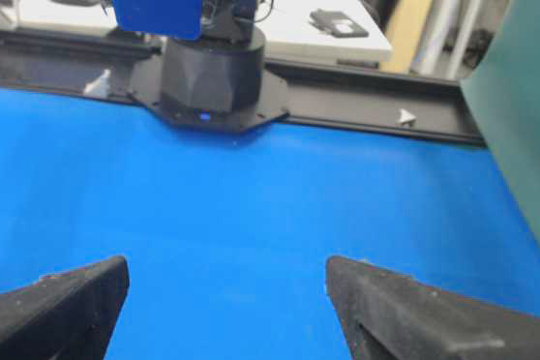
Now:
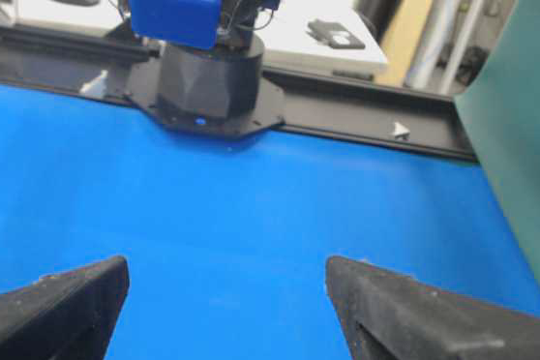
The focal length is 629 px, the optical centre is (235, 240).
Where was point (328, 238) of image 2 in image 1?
[337, 229]
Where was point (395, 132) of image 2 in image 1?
[401, 119]
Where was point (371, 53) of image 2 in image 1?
[375, 41]
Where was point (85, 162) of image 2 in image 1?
[91, 162]
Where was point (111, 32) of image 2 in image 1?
[112, 31]
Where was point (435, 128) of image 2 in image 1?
[443, 113]
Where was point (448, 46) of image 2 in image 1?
[454, 30]
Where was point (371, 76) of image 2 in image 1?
[376, 64]
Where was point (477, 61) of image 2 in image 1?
[483, 44]
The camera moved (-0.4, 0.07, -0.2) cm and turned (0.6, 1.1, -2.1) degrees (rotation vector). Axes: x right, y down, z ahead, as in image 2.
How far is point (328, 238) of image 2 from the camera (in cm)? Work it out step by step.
Same point in image 1: (337, 229)
Lens distortion: small
With the camera's turn undone = (337, 229) rotated by (-0.6, -1.1, 2.1) degrees = (325, 239)
Disparity in x = 325 - 328 = -3 px, too small to triangulate
Depth by eye ~ 63.8 cm
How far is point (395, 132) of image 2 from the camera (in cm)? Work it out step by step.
Same point in image 1: (401, 119)
Lens distortion: small
With the camera's turn undone = (401, 119) rotated by (-0.6, -1.1, 2.1) degrees = (392, 132)
Disparity in x = 392 - 395 = -3 px, too small to triangulate
Depth by eye ~ 82.7 cm
